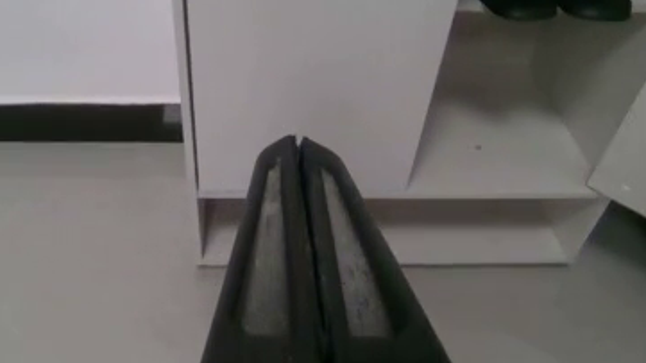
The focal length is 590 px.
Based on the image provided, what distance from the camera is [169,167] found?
891 millimetres

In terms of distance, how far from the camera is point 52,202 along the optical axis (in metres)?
0.815

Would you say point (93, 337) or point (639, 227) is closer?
point (93, 337)

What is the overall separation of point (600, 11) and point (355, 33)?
9.83 inches

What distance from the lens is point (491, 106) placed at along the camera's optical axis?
33.38 inches

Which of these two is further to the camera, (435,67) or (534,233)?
(534,233)

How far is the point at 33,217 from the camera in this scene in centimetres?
79.6

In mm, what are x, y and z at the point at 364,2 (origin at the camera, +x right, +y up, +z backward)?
(34, 157, -525)

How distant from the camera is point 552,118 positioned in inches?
33.05

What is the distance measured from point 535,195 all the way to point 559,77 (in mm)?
205

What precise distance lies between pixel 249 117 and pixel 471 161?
315 millimetres

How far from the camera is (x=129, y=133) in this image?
90.9cm

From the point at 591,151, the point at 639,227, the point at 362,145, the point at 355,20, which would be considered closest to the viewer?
the point at 355,20

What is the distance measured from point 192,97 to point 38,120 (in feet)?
1.467

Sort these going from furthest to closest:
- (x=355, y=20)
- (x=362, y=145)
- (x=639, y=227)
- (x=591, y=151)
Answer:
1. (x=639, y=227)
2. (x=591, y=151)
3. (x=362, y=145)
4. (x=355, y=20)

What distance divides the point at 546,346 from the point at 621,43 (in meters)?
0.367

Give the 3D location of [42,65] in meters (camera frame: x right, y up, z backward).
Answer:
(-0.413, 0.171, -0.820)

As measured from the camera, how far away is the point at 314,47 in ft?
1.798

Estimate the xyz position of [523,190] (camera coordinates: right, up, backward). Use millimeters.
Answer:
(235, -11, -734)

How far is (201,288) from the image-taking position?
74.7cm

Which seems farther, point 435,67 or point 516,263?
point 516,263

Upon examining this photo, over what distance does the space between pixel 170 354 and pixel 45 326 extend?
0.161m

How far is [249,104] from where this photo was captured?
58.0 cm
